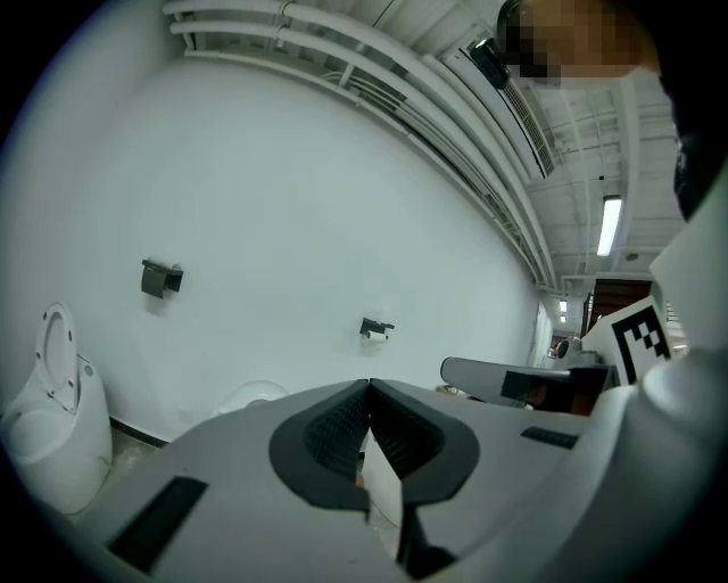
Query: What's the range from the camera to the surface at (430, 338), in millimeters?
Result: The surface at (430, 338) appears at a camera distance of 1258 millimeters.
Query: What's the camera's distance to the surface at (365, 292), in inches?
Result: In this image, the depth of the surface at (365, 292) is roughly 38.9 inches.
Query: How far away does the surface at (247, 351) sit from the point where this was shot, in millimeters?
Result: The distance from the camera to the surface at (247, 351) is 707 millimeters.
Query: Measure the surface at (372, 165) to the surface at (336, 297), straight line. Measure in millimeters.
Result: The vector from the surface at (372, 165) to the surface at (336, 297) has a length of 886 millimeters.
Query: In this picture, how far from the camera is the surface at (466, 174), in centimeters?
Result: The surface at (466, 174) has a depth from the camera of 130.4 centimeters.
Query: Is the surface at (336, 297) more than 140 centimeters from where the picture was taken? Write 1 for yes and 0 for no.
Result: 0
